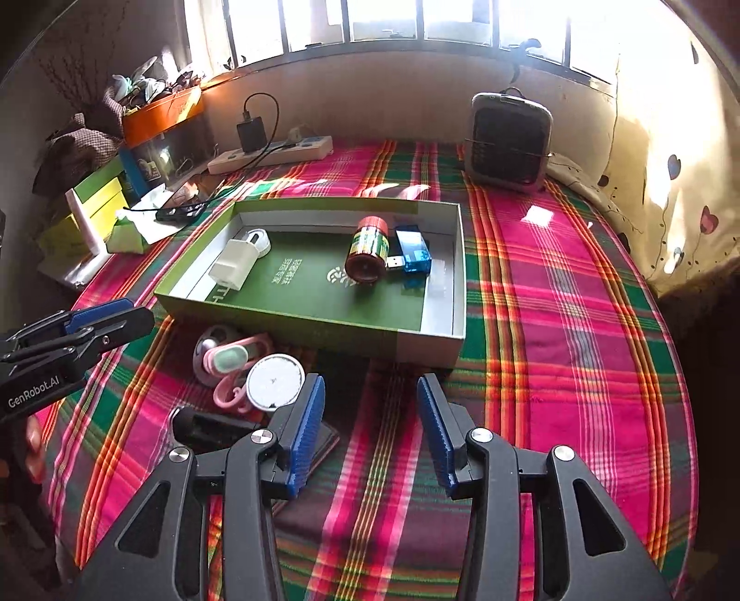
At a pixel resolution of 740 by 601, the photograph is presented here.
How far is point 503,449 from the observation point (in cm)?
6.8

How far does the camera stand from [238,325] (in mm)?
189

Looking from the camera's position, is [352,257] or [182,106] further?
[182,106]

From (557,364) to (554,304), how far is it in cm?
6.0

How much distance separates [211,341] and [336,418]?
0.321 feet

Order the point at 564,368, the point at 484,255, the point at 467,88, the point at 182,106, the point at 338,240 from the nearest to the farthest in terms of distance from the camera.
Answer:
1. the point at 564,368
2. the point at 484,255
3. the point at 338,240
4. the point at 467,88
5. the point at 182,106

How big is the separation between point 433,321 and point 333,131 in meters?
0.510

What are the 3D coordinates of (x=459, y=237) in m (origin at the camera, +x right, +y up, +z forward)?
(0.074, 0.058, 0.215)

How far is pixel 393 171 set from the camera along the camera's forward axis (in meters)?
0.386

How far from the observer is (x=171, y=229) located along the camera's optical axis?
0.321 meters

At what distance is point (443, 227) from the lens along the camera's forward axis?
259mm

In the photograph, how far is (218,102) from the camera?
1.598 feet

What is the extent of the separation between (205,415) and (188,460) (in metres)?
0.093

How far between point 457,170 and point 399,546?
451mm

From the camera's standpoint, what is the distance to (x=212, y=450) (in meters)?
0.131

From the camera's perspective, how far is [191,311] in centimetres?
19.5

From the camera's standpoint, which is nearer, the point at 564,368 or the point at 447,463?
the point at 447,463

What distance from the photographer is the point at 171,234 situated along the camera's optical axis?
0.316 metres

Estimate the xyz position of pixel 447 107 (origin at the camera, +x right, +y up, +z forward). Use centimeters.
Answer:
(15.1, 38.4, 42.1)

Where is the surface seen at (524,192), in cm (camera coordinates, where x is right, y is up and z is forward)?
(22.3, 16.8, 33.7)

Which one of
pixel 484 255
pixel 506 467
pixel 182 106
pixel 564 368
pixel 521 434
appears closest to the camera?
pixel 506 467

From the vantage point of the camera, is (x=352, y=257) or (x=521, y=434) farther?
(x=352, y=257)

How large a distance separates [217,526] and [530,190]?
475mm
